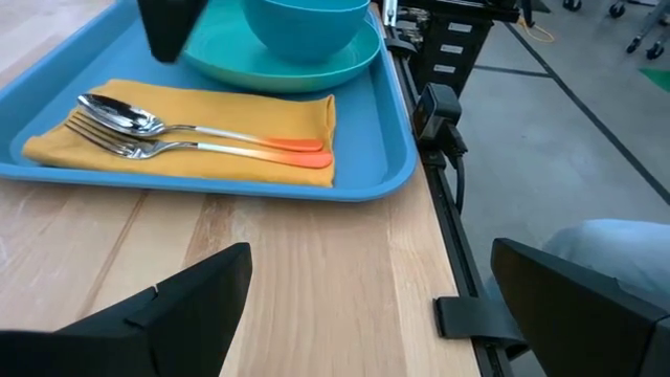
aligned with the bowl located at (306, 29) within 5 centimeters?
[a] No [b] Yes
a
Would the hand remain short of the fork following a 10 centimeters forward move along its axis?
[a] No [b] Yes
b
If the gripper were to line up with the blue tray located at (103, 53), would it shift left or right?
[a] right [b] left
b
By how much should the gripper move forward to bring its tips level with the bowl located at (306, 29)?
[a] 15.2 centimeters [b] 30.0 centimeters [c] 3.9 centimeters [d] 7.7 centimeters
b
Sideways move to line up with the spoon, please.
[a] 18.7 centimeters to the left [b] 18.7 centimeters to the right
a
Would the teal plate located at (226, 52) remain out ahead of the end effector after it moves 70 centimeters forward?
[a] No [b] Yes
a
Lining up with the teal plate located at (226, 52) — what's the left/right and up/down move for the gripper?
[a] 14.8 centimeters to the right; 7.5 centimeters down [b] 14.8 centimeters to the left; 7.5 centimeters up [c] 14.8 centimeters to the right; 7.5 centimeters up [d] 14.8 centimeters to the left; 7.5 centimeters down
b
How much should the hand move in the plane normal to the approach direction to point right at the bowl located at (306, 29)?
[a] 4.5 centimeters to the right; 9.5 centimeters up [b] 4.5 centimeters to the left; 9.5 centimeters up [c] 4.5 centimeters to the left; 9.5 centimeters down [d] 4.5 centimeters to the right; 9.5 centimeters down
b
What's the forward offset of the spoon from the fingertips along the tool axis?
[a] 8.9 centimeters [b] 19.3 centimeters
b
